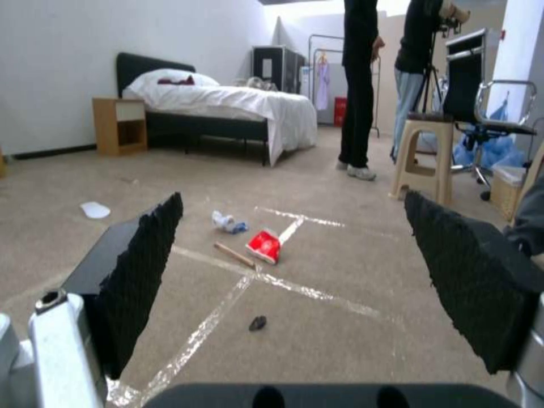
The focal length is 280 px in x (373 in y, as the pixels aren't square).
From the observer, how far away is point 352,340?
2.637ft

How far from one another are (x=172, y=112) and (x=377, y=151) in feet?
9.139

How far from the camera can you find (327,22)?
619.3 centimetres

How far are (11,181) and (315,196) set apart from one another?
2209 millimetres

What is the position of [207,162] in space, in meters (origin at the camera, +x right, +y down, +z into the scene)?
(-0.660, -0.322, 2.826)

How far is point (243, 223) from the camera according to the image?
143.9cm

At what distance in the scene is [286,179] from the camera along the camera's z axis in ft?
7.796

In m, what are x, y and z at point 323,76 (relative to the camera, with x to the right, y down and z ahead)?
(0.943, -1.761, 5.066)

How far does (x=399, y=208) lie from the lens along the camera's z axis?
182.4 cm

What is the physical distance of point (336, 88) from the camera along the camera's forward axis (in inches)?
259.70

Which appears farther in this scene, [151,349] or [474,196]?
[474,196]

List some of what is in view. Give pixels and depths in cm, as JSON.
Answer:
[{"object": "red wrapper", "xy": [264, 246], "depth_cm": 119.7}]

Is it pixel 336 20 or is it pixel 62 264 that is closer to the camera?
pixel 62 264

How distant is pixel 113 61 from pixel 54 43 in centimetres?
62.0

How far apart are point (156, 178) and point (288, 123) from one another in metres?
1.521

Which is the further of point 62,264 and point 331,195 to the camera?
point 331,195

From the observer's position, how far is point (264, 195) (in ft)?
6.387

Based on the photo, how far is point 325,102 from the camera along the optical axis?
5229 millimetres
